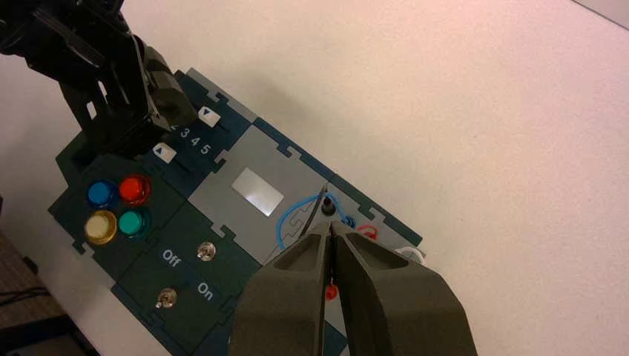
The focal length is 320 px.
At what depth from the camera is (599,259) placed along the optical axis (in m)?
0.340

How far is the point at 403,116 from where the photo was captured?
399mm

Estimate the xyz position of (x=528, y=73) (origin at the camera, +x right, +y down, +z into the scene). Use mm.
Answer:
(279, -136, 398)

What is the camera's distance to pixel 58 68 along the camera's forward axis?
19.5cm

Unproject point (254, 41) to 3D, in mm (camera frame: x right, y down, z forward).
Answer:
(-79, -196, 444)

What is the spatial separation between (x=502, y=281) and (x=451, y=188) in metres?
0.115

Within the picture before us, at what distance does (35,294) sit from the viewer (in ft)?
1.767

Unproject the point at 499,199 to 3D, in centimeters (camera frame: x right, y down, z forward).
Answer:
(22.0, 2.3, 36.4)

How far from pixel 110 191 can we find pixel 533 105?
0.492 m

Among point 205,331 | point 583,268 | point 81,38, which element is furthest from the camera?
point 583,268

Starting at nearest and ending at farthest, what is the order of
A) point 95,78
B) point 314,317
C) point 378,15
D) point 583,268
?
1. point 314,317
2. point 95,78
3. point 583,268
4. point 378,15

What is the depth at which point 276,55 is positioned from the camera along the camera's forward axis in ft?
1.429

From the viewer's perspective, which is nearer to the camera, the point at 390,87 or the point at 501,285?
the point at 501,285

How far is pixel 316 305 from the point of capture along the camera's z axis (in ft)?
0.233

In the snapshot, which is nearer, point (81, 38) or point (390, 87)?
point (81, 38)

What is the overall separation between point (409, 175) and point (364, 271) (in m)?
0.314

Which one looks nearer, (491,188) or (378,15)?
(491,188)

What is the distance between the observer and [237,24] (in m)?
0.453

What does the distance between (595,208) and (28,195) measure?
0.702 metres

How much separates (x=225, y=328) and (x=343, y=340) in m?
0.103

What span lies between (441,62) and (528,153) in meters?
0.155

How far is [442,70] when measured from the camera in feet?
1.341

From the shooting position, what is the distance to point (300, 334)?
0.069 m
